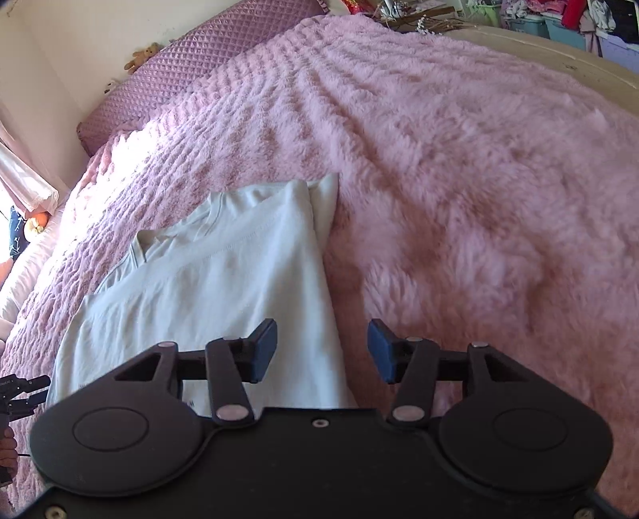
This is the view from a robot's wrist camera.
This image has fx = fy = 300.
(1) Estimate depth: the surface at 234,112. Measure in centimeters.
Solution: The camera is 78.3 centimeters from the surface at 234,112.
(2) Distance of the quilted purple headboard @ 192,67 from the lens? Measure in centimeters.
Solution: It's 150.4 centimeters away.
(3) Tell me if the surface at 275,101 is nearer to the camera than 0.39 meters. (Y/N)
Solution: N
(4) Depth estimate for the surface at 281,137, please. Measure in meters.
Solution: I'd say 0.451 meters.
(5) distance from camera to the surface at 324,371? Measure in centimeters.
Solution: Roughly 15.1 centimeters.
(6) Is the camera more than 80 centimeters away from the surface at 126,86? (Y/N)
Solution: Y
